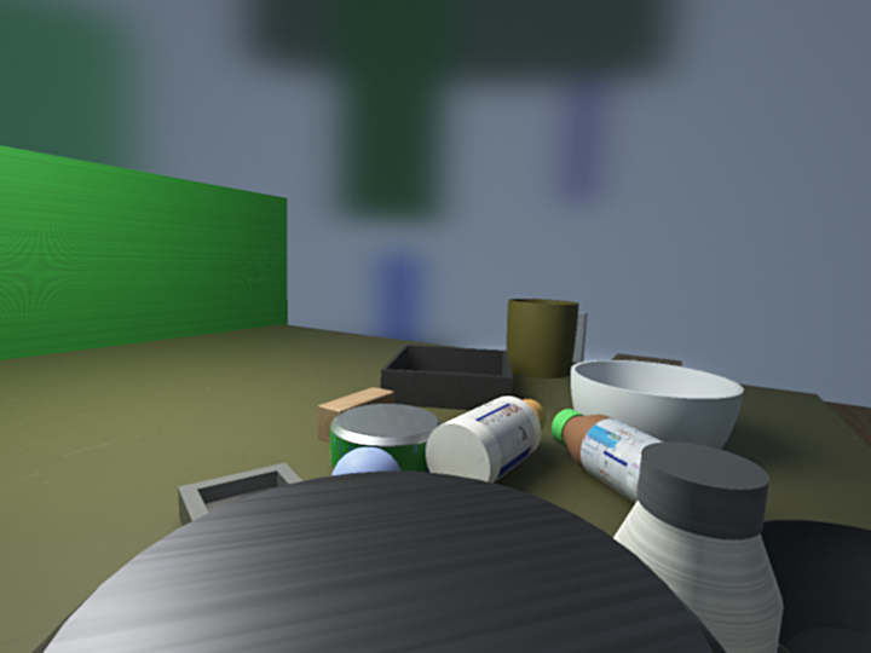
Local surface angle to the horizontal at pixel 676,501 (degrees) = 90
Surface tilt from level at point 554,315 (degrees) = 90
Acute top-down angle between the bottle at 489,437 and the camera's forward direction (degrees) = 35
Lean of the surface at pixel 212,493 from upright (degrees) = 1
